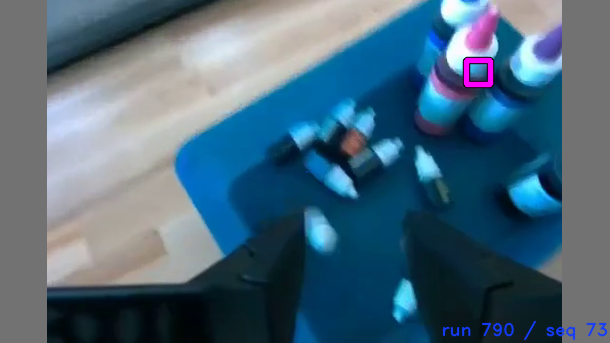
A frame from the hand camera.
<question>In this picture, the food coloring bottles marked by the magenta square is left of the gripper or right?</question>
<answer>right</answer>
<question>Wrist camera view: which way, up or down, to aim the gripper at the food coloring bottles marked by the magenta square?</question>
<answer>up</answer>
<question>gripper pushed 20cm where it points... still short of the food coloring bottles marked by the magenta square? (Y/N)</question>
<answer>N</answer>
